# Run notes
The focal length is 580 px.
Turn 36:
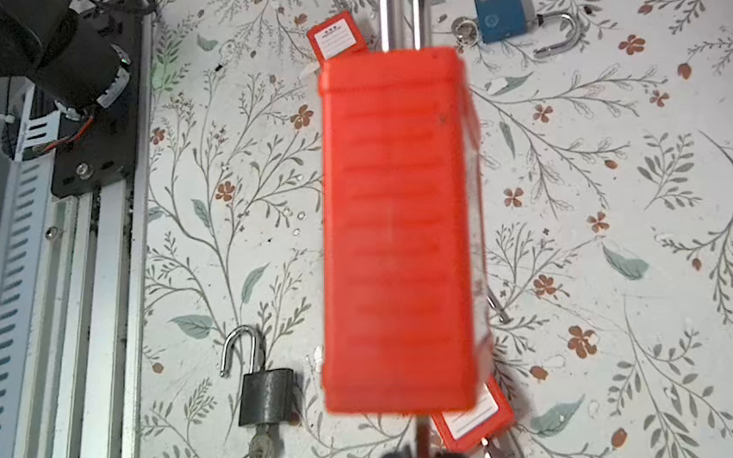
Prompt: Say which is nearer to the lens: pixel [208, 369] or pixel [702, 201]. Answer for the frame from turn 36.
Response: pixel [702, 201]

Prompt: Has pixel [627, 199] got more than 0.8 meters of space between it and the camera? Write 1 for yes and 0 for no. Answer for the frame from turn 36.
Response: 0

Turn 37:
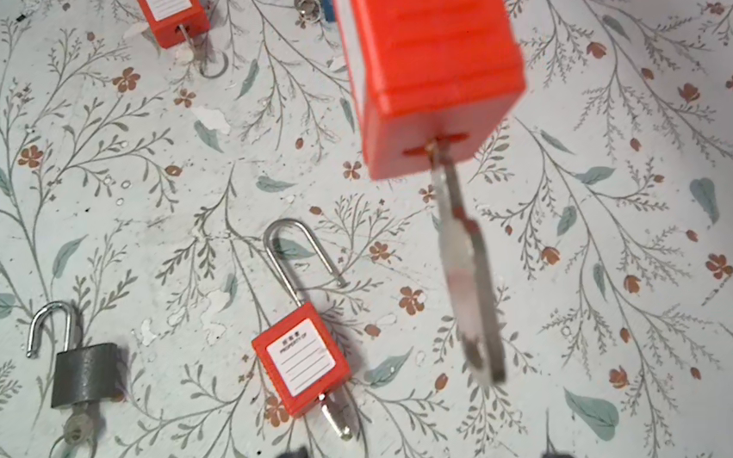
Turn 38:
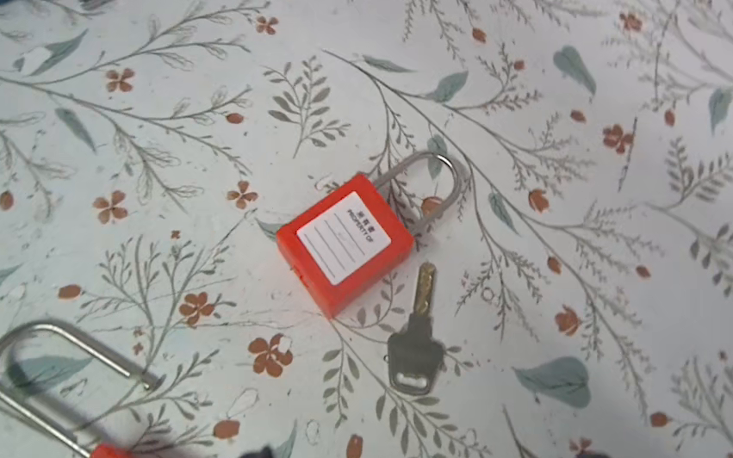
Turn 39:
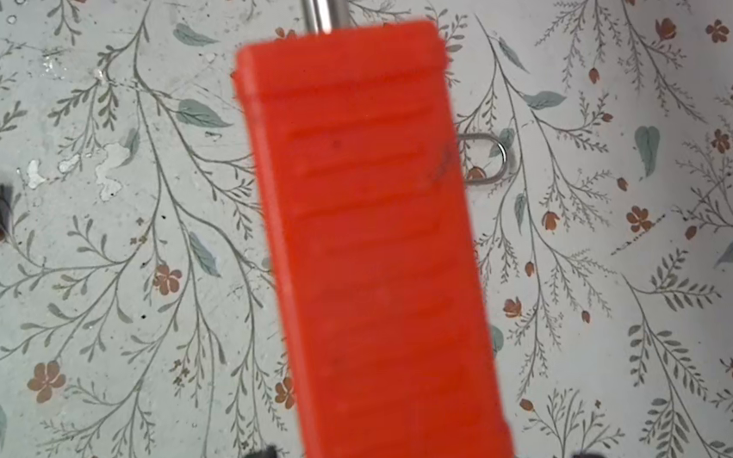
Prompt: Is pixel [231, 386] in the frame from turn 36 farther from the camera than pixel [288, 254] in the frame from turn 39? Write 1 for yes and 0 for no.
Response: 1

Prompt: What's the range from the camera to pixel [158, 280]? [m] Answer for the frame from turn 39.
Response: 0.339

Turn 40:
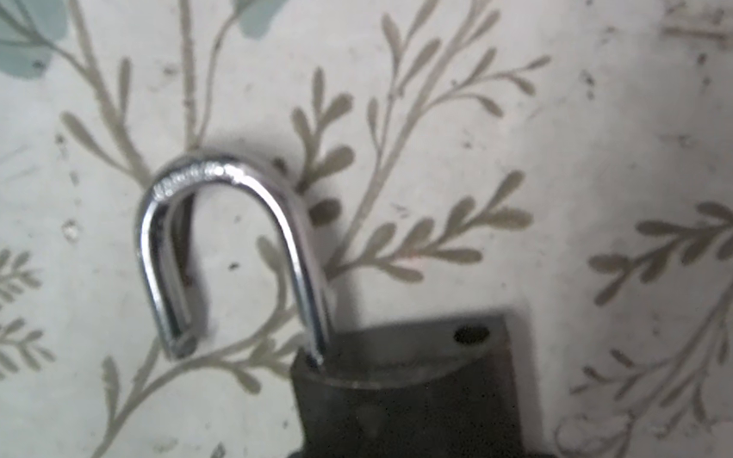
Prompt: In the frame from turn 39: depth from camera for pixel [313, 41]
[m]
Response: 0.053

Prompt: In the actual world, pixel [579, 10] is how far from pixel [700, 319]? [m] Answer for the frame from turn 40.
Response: 0.049

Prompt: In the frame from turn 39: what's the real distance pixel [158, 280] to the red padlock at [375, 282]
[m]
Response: 0.306

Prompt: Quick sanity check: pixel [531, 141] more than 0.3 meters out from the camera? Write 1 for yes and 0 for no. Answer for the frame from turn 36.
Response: 1

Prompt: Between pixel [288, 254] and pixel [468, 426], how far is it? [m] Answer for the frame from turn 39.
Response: 0.023

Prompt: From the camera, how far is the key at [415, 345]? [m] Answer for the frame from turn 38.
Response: 0.252

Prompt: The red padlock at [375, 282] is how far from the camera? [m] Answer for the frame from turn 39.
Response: 0.055

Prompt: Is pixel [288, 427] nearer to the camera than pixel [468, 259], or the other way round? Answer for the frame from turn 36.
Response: pixel [468, 259]

